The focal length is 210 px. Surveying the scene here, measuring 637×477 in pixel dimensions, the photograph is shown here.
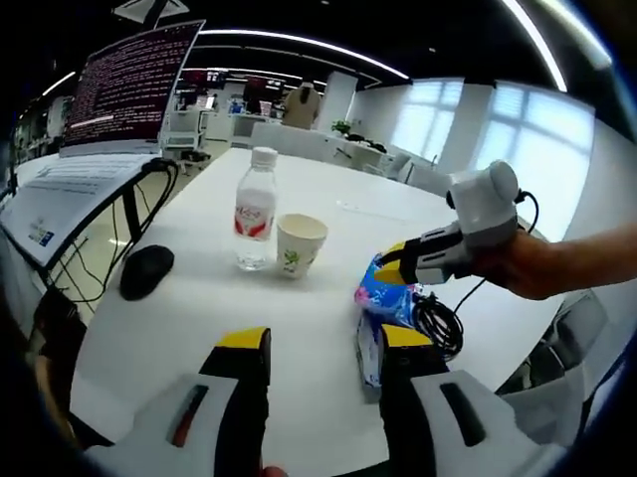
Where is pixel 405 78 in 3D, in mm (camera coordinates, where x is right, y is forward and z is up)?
(1822, 3476, 3580)

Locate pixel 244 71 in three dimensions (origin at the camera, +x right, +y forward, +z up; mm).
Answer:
(-2150, 4012, 4436)

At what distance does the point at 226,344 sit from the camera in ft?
0.265

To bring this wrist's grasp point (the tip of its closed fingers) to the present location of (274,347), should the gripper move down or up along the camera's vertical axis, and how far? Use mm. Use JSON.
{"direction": "down", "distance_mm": 73}

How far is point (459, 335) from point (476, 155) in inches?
120.28

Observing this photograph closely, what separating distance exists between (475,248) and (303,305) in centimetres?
22.0

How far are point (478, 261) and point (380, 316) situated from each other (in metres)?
0.147

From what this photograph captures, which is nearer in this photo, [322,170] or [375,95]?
[322,170]

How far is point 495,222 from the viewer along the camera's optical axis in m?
0.138

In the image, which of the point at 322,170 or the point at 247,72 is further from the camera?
the point at 247,72

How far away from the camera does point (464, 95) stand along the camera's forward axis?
226.5cm

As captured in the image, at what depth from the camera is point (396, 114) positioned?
13.432ft

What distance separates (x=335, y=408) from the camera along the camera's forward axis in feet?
0.523

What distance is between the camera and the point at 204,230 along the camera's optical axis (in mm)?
346

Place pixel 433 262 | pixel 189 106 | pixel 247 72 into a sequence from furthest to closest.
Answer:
pixel 247 72, pixel 189 106, pixel 433 262

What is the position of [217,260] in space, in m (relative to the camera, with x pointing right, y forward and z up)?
(-0.166, 0.294, -0.037)

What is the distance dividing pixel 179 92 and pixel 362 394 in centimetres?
394.2

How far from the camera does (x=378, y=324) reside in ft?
0.853

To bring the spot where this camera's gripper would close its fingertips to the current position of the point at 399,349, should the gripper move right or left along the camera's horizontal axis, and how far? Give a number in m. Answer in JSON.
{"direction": "right", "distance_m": 0.034}

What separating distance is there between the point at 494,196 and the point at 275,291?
0.922 ft

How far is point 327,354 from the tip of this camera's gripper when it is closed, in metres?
0.127

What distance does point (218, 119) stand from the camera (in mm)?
4021

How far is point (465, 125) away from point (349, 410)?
3600 millimetres

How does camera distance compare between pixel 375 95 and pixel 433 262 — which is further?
pixel 375 95

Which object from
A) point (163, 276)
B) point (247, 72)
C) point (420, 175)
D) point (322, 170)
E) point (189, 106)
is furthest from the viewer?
point (247, 72)

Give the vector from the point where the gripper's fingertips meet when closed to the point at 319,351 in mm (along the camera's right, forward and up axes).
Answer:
(-3, 94, -82)

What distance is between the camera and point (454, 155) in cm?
263.3
